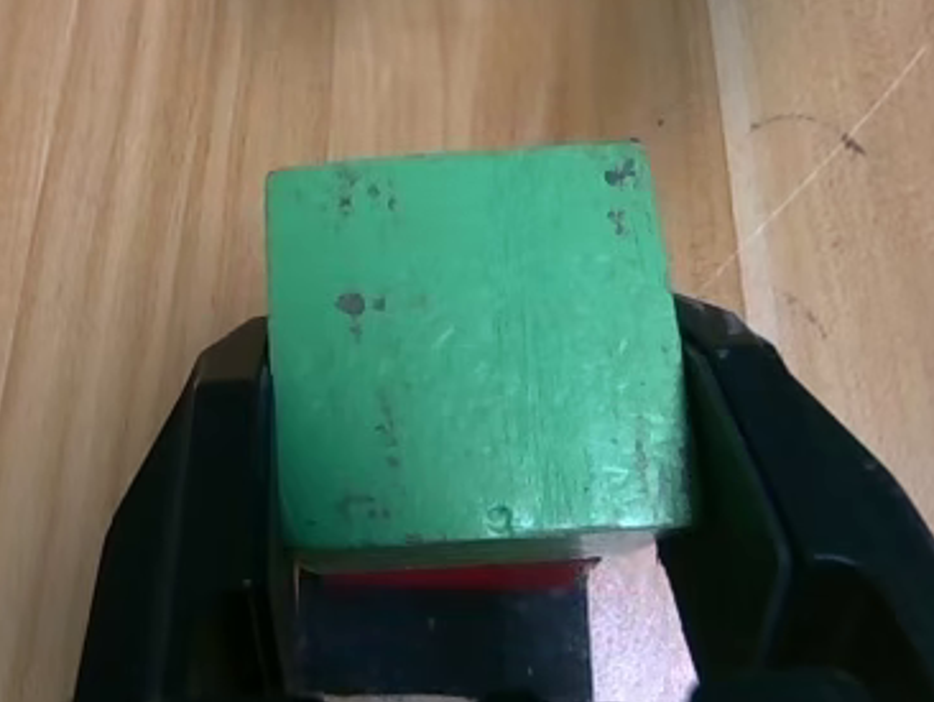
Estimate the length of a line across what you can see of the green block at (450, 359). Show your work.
Physical span: about 4.1 cm
Opposite edges: (271, 371), (676, 344)
Span in the image = sqrt((676 - 271)^2 + (371 - 344)^2) = 406 px
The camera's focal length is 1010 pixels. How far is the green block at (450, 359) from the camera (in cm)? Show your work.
Distance = focal length * physical span / span in the image = 1010 * 4.1 / 406 = 10.2 cm
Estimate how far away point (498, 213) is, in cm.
10.7
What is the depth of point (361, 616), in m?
0.171
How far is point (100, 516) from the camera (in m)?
0.179
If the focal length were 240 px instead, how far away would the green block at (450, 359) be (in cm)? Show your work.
Distance = focal length * physical span / span in the image = 240 * 4.1 / 406 = 2.4 cm
